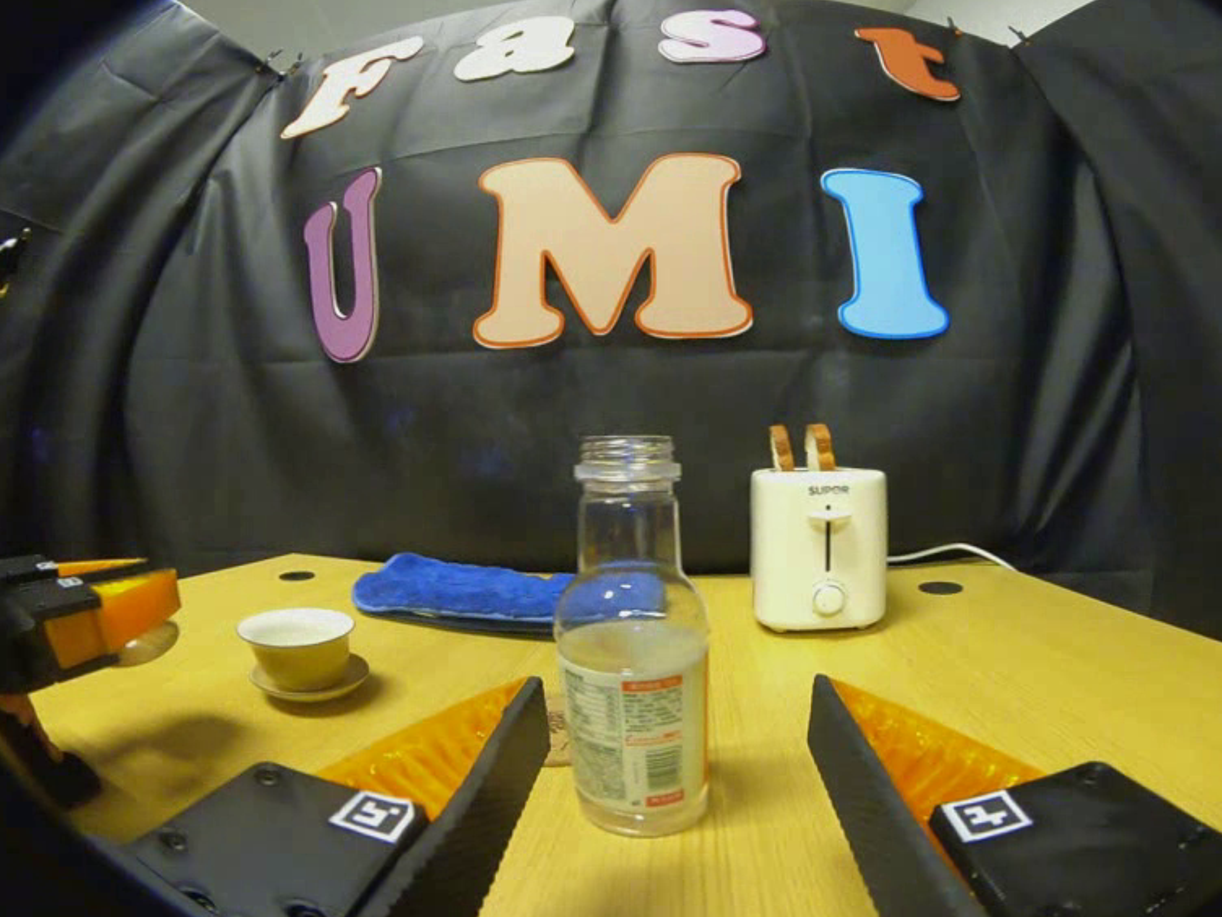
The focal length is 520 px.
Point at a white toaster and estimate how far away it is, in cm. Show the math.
Pixel: (818, 548)
Edges: (751, 549), (886, 549)
Apparent span = 886 - 751 = 135 px
Real span: about 13.3 cm
Distance from the camera = focal length * real span / apparent span = 520 * 13.3 / 135 = 51.2 cm
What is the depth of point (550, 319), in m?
0.683
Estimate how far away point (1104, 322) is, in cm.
63.2
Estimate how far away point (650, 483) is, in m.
0.199
